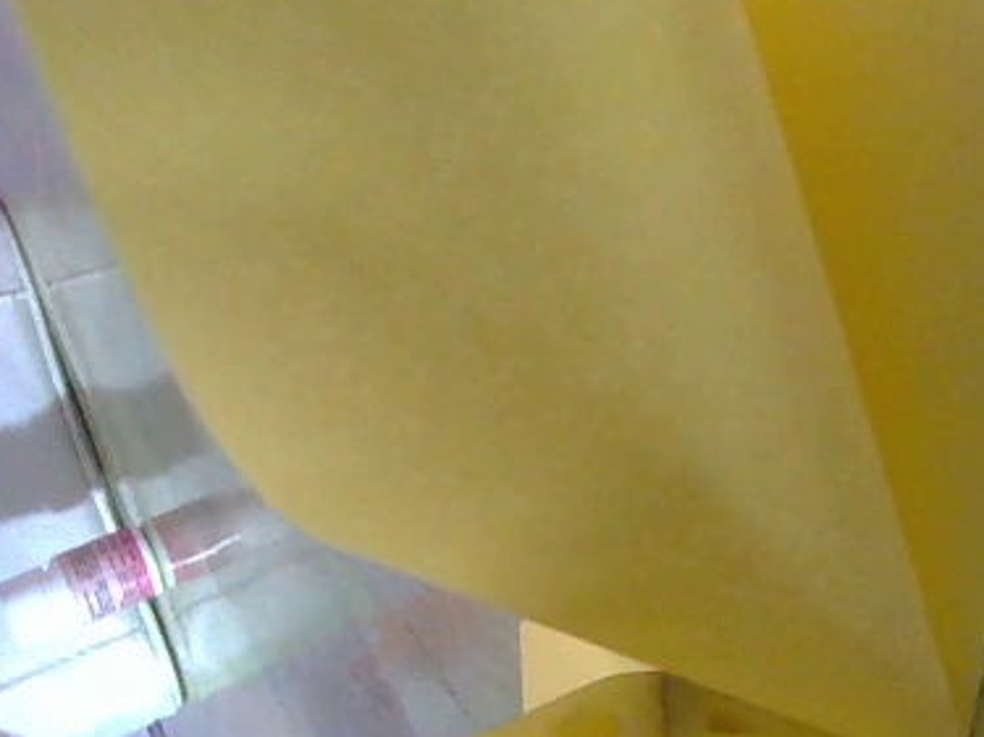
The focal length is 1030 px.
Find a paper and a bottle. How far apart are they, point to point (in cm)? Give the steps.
Paper: at (434, 156), depth ~ 6.6 cm
Bottle: at (119, 570), depth ~ 38.1 cm
Gap in the image plane ~ 21.2 cm
Depth gap = 38.1 - 6.6 = 31.5 cm
Distance = sqrt(gap in the image plane**2 + depth gap**2) = sqrt(21.2**2 + 31.5**2) = 38.0 cm
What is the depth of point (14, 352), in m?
0.425
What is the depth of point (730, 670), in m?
0.076
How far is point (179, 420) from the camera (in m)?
0.265
